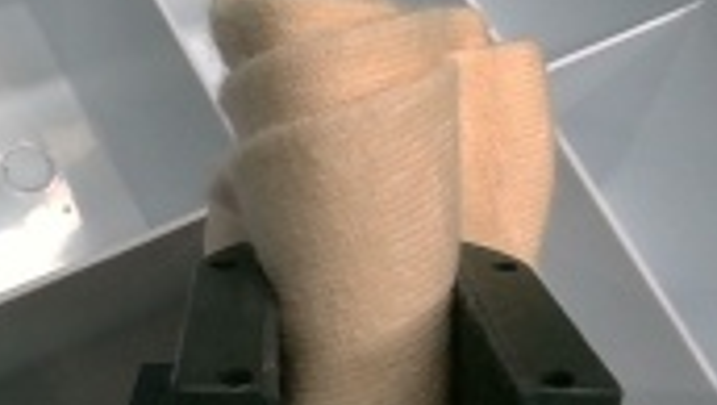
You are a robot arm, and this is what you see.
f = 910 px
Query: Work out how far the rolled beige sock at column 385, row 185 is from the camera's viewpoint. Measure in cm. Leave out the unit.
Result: 8.4
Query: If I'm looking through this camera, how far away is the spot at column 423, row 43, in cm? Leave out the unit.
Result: 8.8
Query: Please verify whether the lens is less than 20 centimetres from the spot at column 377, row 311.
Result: Yes.
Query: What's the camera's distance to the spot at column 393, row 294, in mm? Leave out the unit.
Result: 86
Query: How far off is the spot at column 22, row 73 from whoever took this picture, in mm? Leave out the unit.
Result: 198
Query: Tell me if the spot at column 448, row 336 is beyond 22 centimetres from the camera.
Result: No.
